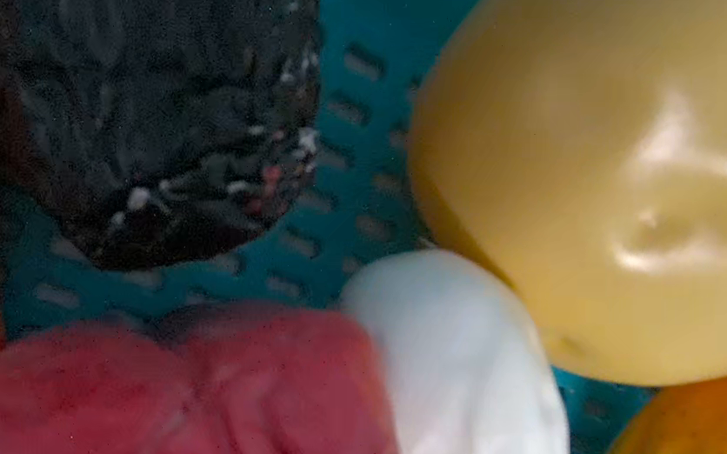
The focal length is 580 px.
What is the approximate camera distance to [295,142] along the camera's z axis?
0.078 m

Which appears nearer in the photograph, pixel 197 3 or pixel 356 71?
pixel 197 3

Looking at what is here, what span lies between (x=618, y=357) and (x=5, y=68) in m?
0.097

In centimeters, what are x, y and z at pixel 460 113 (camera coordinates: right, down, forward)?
(1.3, -1.5, 10.1)

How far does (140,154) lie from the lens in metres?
0.068

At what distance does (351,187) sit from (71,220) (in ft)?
0.243

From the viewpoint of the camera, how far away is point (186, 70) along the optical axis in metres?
0.069

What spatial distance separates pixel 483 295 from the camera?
9.7 centimetres

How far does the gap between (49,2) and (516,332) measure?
7.6 cm

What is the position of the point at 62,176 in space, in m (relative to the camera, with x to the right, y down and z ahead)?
(-0.037, -0.006, 0.069)

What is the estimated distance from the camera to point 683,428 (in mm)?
140

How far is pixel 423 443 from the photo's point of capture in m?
0.090

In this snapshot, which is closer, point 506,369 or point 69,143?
point 69,143

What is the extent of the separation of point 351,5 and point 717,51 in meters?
0.063

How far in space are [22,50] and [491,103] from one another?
65 millimetres

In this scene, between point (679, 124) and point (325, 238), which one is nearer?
point (679, 124)

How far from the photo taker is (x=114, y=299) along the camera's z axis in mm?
114

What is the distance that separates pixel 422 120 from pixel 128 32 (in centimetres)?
5.3

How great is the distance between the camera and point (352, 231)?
0.454 ft

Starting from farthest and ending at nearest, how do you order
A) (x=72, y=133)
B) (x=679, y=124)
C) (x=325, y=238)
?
(x=325, y=238), (x=679, y=124), (x=72, y=133)

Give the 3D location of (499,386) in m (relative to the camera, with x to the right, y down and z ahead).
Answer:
(0.019, 0.023, 0.093)

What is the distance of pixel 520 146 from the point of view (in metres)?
0.096

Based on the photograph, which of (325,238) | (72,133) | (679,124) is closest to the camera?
(72,133)
